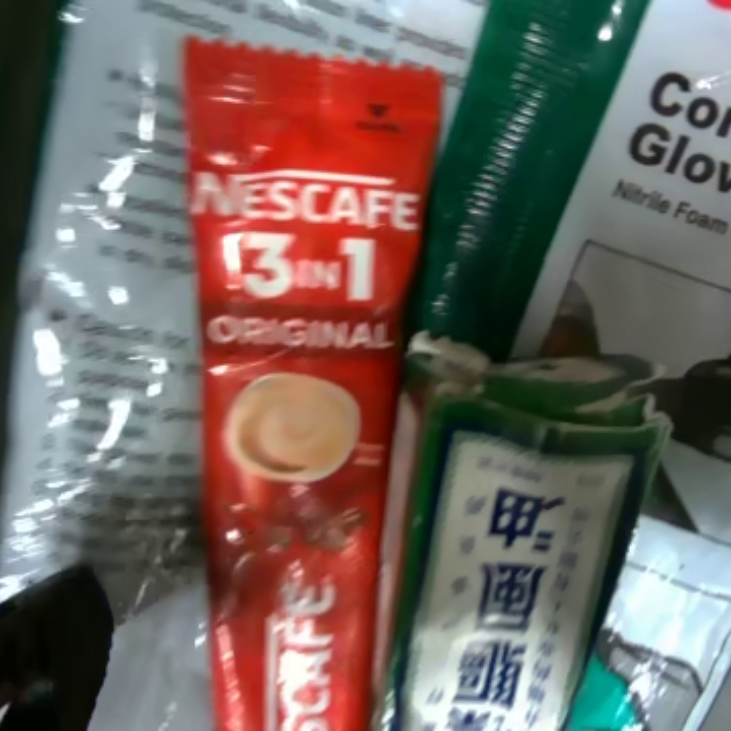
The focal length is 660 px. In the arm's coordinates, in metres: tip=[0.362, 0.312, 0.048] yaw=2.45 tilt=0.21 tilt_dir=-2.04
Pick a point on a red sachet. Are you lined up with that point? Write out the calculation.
Red sachet: at (313, 128)
Spot straight below the gripper: (444, 600)
Gap right in the image ≈ -0.019 m
Gap up in the image ≈ 0.065 m
Image right, in the arm's axes = (cos(yaw), sin(yaw)) = (cos(2.45), sin(2.45)) = (-0.770, 0.638)
Image up, in the arm's axes = (-sin(yaw), cos(yaw)) = (-0.638, -0.770)
Move = gap right · image right + gap up · image up = -0.019 · (-0.770, 0.638) + 0.065 · (-0.638, -0.770) = (-0.027, -0.062) m
Goal = tip + move = (0.362, 0.312) + (-0.027, -0.062) = (0.335, 0.250) m
Length of the move = √((-0.027)² + (-0.062)²) = 0.068 m
Lined up (within 0.02 m)? 0.068 ≥ 0.02, so no
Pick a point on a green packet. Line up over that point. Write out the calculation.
Green packet: at (543, 433)
Spot straight below the gripper: (444, 600)
Gap right in the image ≈ 0.012 m
Gap up in the image ≈ 0.029 m
Image right, in the arm's axes = (cos(yaw), sin(yaw)) = (cos(2.45), sin(2.45)) = (-0.770, 0.638)
Image up, in the arm's axes = (-sin(yaw), cos(yaw)) = (-0.638, -0.770)
Move = gap right · image right + gap up · image up = 0.012 · (-0.770, 0.638) + 0.029 · (-0.638, -0.770) = (-0.028, -0.015) m
Goal = tip + move = (0.362, 0.312) + (-0.028, -0.015) = (0.334, 0.297) m
Length of the move = √((-0.028)² + (-0.015)²) = 0.032 m
Lined up already (within 0.02 m)? 0.032 ≥ 0.02, so no
